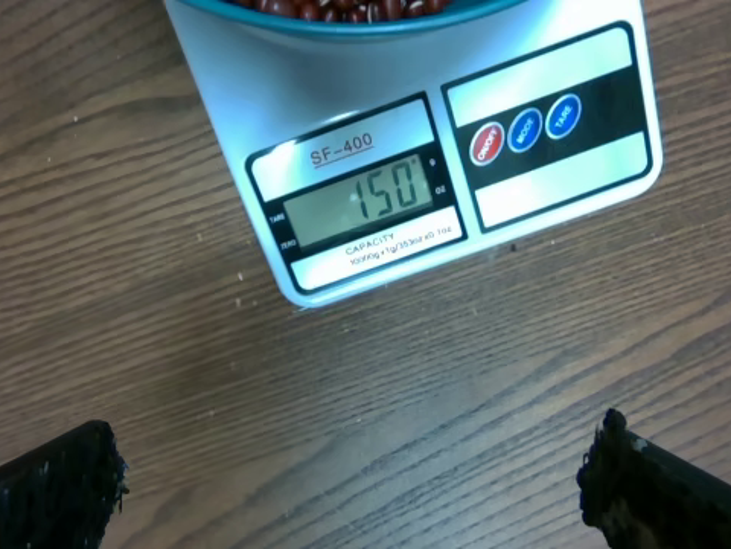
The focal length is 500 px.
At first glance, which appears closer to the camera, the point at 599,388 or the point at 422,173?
the point at 422,173

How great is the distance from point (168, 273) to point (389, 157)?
102 mm

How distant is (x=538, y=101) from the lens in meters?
0.17

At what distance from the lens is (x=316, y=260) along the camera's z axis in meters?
0.19

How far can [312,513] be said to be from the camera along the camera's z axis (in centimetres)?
22.5

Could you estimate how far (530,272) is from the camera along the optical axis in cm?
20.7

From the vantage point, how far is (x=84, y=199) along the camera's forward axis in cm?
19.6

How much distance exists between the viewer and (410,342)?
211mm

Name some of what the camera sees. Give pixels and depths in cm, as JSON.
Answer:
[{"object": "scale", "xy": [542, 145], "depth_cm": 18.0}]

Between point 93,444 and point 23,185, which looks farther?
point 23,185

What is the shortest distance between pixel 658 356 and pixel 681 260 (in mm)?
43

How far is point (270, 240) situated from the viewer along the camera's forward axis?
0.18 m

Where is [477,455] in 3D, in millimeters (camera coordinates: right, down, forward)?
(50, 81, 221)

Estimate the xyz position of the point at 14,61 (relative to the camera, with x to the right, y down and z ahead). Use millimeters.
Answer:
(-134, -81, 186)

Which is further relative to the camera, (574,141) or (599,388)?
(599,388)

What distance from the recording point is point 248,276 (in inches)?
8.03

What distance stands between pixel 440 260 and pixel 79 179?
0.15m

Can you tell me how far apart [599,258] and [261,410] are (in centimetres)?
15.8
